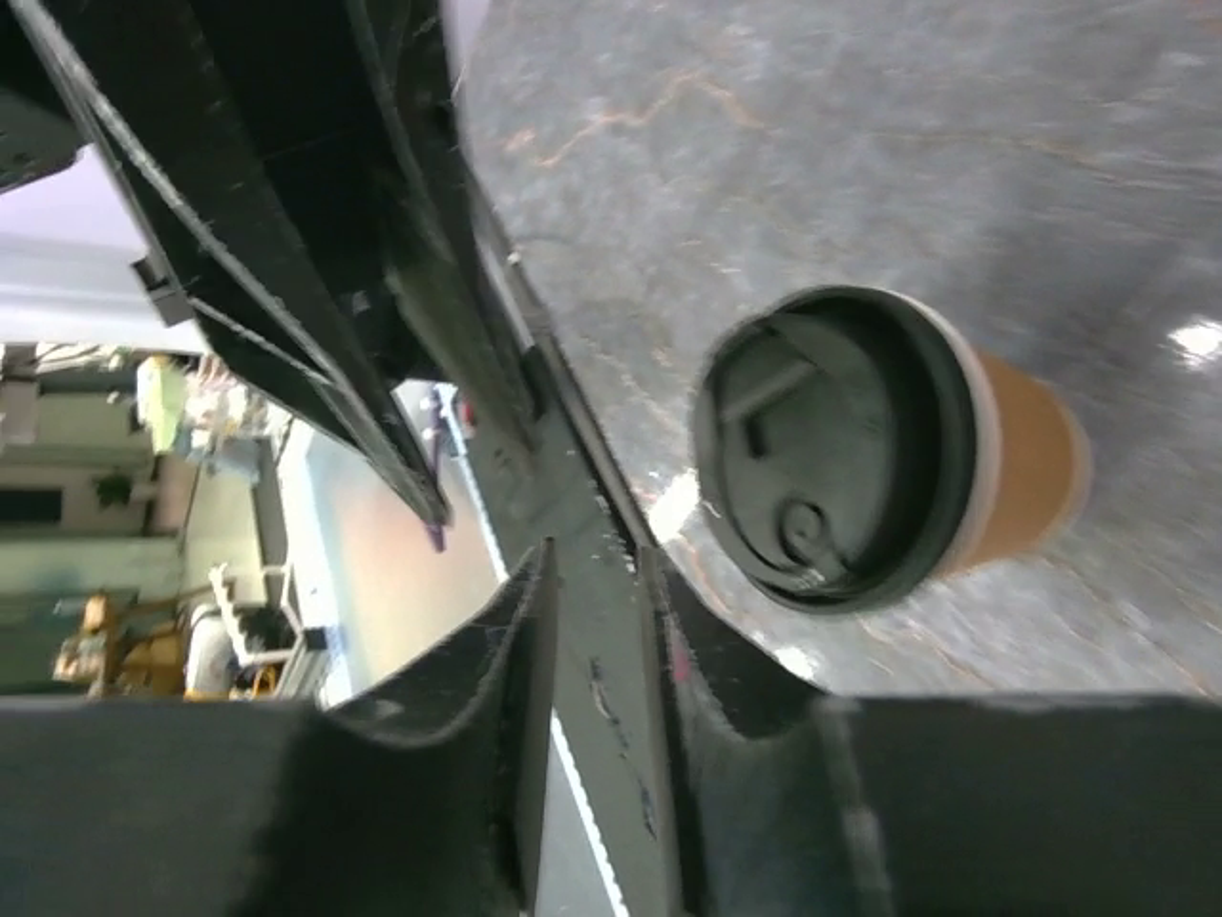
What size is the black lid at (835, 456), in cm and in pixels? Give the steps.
Real size ≈ 8.3 cm
Edges: (835, 289), (835, 612)
Apparent size = 612 − 289 = 323 px
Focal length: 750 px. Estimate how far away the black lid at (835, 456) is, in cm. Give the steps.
Depth = focal length × real size ÷ apparent size = 750 × 8.3 ÷ 323 = 19.3 cm
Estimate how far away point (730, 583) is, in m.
0.359
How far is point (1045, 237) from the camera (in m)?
0.250
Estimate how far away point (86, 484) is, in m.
4.814
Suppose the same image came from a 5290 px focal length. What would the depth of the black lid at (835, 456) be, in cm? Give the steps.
Depth = focal length × real size ÷ apparent size = 5290 × 8.3 ÷ 323 = 135.9 cm
